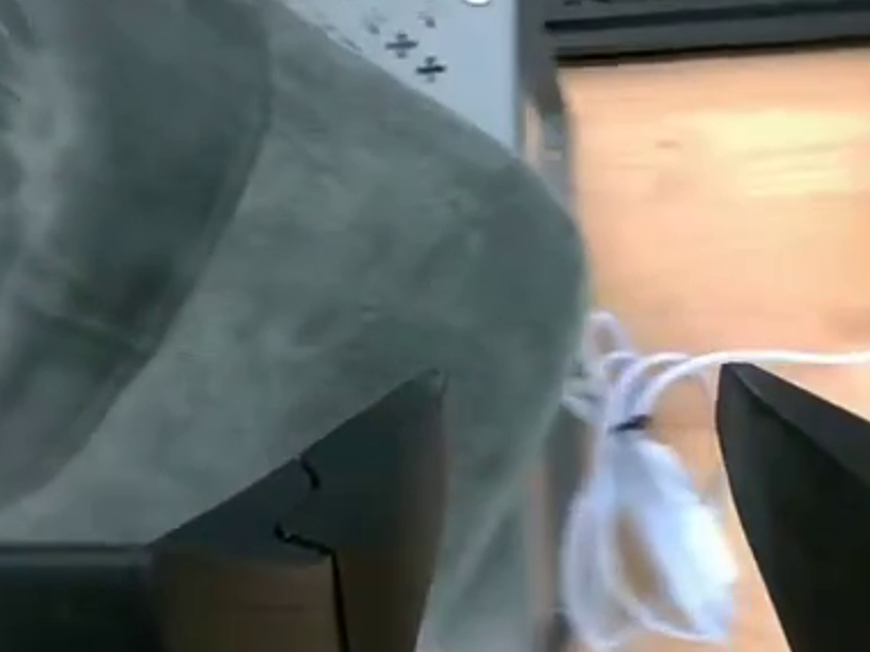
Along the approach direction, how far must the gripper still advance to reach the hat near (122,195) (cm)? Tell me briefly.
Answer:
The axial distance from the jaws to the hat near (122,195) is 3.5 centimeters.
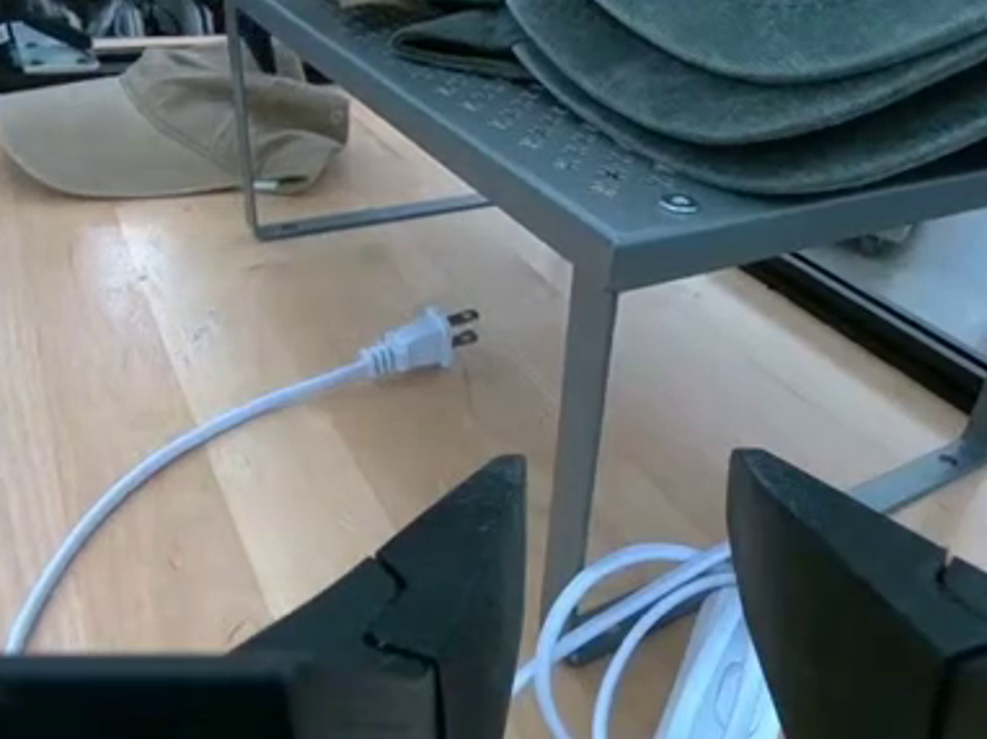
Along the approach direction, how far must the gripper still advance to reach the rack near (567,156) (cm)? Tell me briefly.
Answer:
The axial distance from the jaws to the rack near (567,156) is 12.1 centimeters.
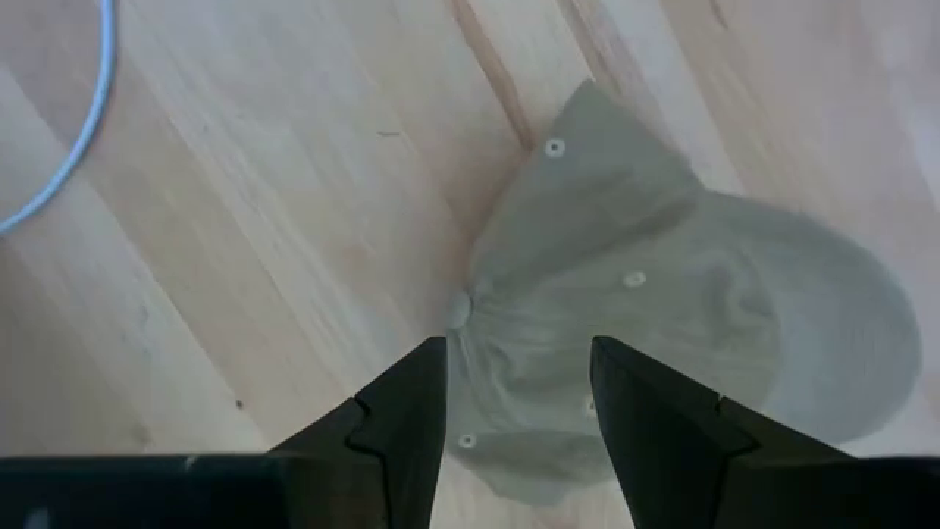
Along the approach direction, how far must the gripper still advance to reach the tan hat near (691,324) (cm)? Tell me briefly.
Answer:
The axial distance from the jaws to the tan hat near (691,324) is 8.3 centimeters.
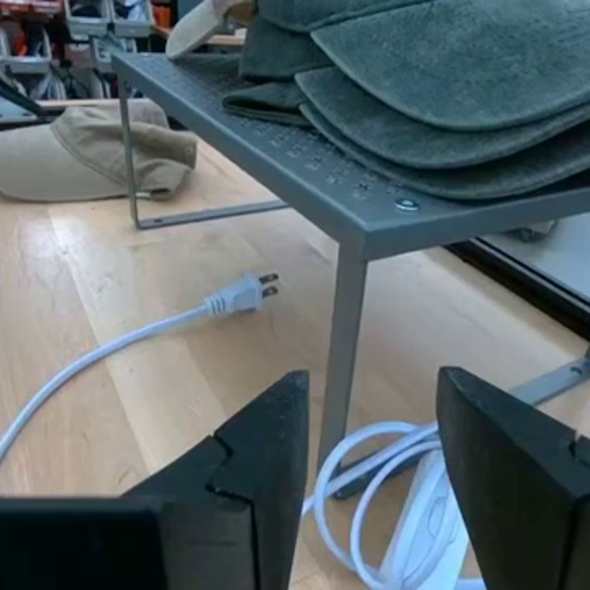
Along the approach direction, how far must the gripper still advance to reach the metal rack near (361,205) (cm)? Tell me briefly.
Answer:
The axial distance from the jaws to the metal rack near (361,205) is 9.3 centimeters.
